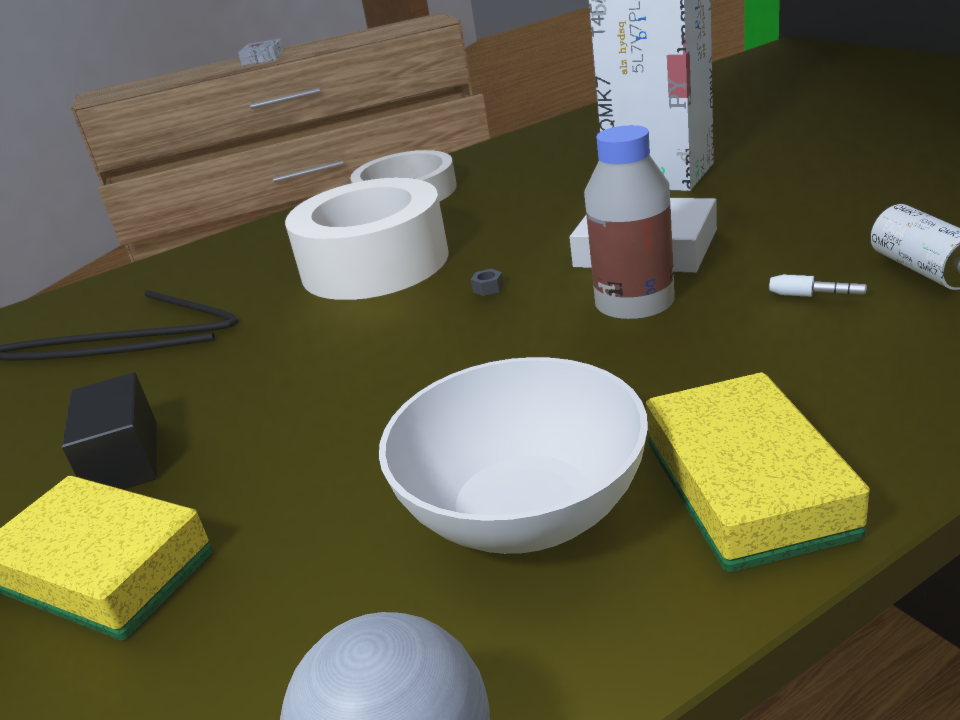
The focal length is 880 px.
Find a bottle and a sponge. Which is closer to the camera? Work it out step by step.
Bottle: pixel (629, 227), depth ≈ 51.3 cm
Sponge: pixel (100, 554), depth ≈ 38.5 cm
Depths: 38.5 < 51.3
Answer: sponge
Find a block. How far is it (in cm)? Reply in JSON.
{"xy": [111, 433], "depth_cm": 45.5}
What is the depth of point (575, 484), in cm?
41.2
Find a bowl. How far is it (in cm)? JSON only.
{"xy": [515, 452], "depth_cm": 43.6}
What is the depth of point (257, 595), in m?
0.39
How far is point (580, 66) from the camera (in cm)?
439.1
